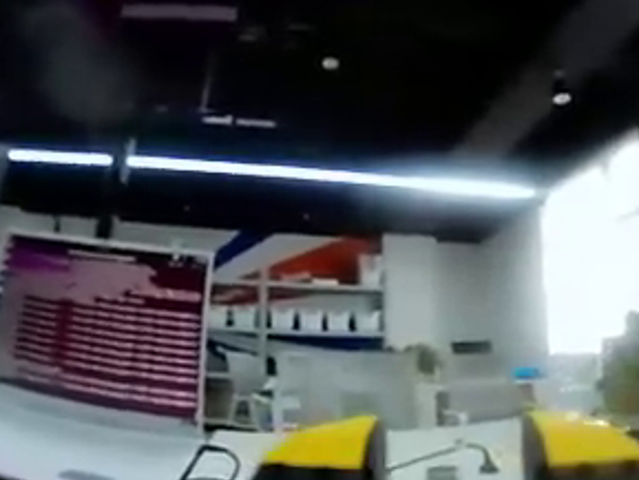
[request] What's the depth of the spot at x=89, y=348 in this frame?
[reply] Roughly 0.545m.
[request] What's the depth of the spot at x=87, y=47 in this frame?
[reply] Roughly 0.565m.
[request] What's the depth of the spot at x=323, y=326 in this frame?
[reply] Roughly 5.408m.
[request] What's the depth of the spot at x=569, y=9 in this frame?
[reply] Roughly 2.119m.
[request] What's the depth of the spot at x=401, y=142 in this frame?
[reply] Roughly 3.890m.
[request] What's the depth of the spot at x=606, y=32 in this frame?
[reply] Roughly 2.196m.
